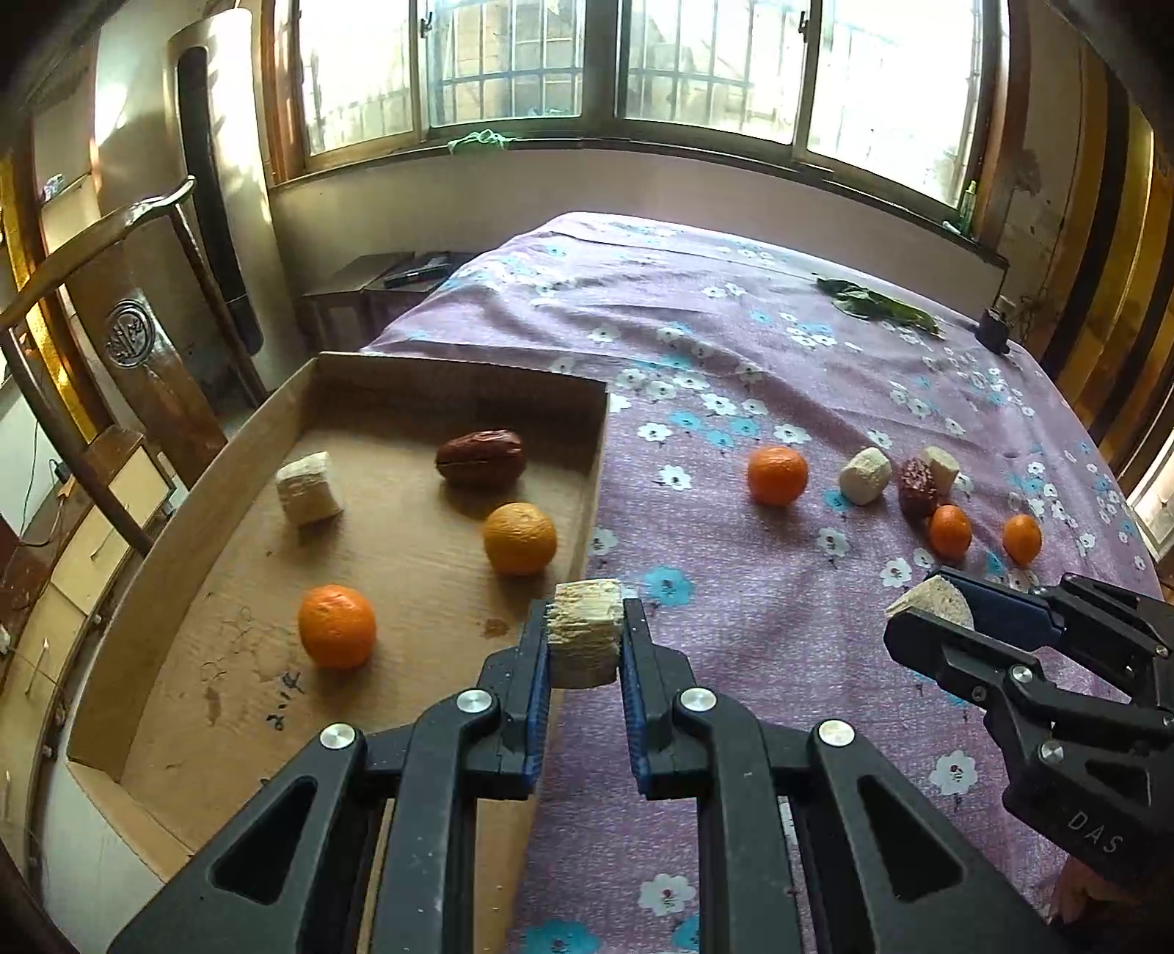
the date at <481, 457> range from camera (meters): 0.225
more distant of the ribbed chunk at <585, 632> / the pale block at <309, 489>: pale block
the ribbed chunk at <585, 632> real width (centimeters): 1.8
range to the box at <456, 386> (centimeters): 26.7
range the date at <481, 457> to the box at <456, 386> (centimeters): 7.0
